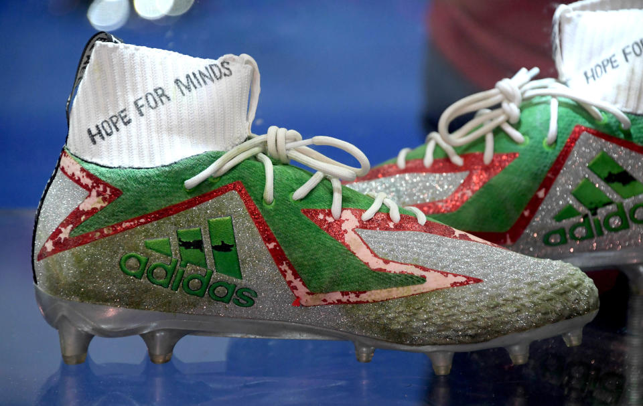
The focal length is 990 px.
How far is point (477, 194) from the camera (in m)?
0.667
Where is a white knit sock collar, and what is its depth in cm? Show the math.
Pixel: (159, 106)
Endpoints: (69, 115), (257, 95)
Apparent size = √((257 - 69)² + (115 - 95)²) = 189 px
Actual size ≈ 10.2 cm
Depth = focal length × actual size / apparent size = 990 × 10.2 / 189 = 53.4 cm
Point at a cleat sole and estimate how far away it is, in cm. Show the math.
Pixel: (179, 326)
Endpoints: (47, 322), (593, 318)
Apparent size = √((593 - 47)² + (322 - 318)²) = 546 px
Actual size ≈ 30.3 cm
Depth = focal length × actual size / apparent size = 990 × 30.3 / 546 = 54.9 cm
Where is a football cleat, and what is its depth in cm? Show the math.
Pixel: (258, 229)
Endpoints: (57, 169), (579, 330)
Apparent size = √((579 - 57)² + (330 - 169)²) = 546 px
Actual size ≈ 29.9 cm
Depth = focal length × actual size / apparent size = 990 × 29.9 / 546 = 54.2 cm
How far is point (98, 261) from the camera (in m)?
0.534
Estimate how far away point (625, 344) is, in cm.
59.0
